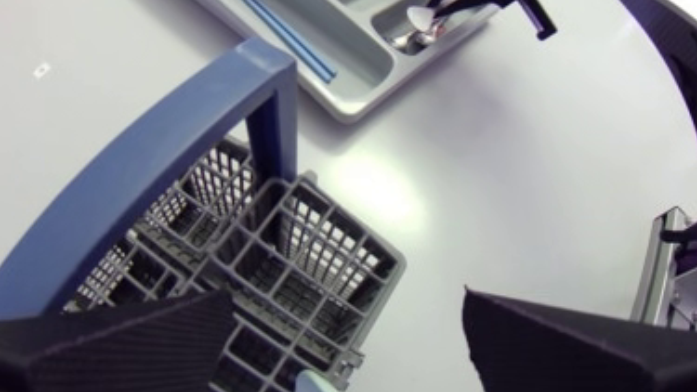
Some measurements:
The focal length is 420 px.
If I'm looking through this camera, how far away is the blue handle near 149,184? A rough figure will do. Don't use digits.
eight centimetres

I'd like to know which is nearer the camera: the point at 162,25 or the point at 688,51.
the point at 162,25

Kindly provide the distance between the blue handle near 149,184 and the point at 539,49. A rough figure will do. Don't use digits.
fifty-one centimetres

